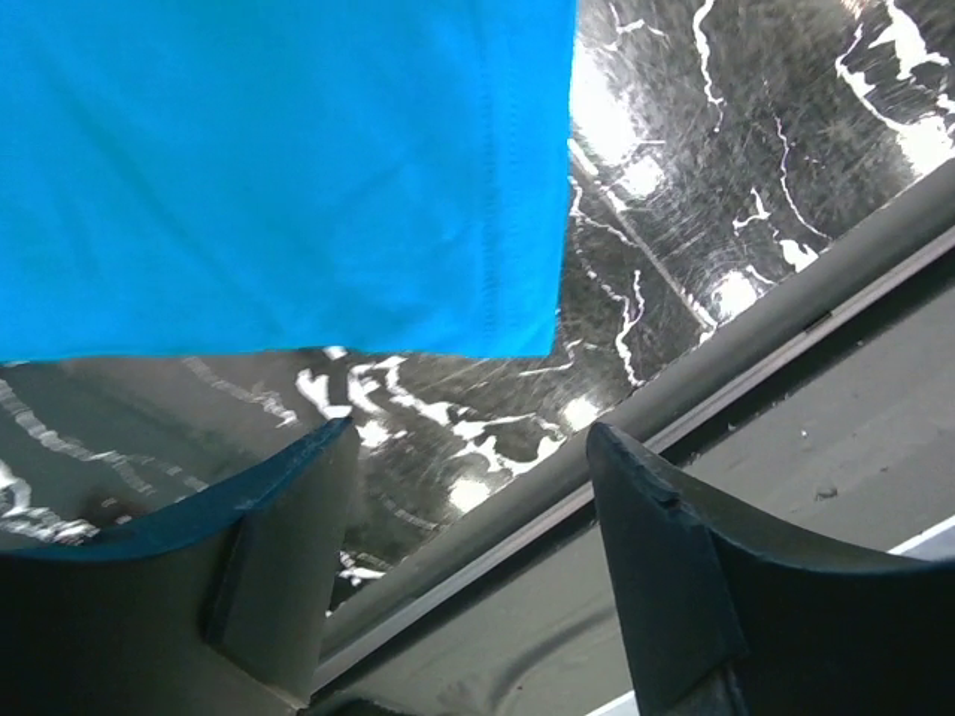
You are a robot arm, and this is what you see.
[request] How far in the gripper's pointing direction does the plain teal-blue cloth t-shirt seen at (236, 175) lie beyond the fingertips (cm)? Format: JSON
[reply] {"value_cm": 4.2}
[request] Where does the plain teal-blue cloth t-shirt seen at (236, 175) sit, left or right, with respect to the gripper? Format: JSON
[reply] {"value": "left"}
